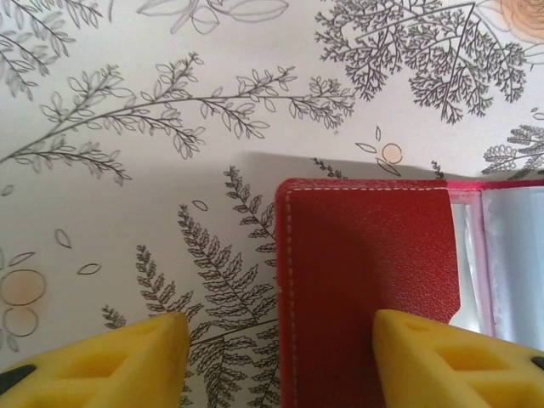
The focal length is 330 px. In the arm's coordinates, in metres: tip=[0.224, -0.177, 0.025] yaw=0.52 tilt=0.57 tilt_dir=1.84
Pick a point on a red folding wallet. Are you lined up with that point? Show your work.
Red folding wallet: at (367, 246)
Going straight down, the gripper lands at: (281, 325)
Offset right in the image ≈ 0.026 m
Offset up in the image ≈ 0.022 m
Image right, in the arm's axes = (cos(yaw), sin(yaw)) = (cos(0.52), sin(0.52)) = (0.868, 0.497)
Image up, in the arm's axes = (-sin(yaw), cos(yaw)) = (-0.497, 0.868)
Move = offset right × image right + offset up × image up = 0.026 × (0.868, 0.497) + 0.022 × (-0.497, 0.868) = (0.012, 0.032) m
Target = tip + move = (0.224, -0.177) + (0.012, 0.032) = (0.236, -0.145) m
Distance to move = √(0.012² + 0.032²) = 0.034 m
Lined up (within 0.02 m)? 0.034 ≥ 0.02, so no
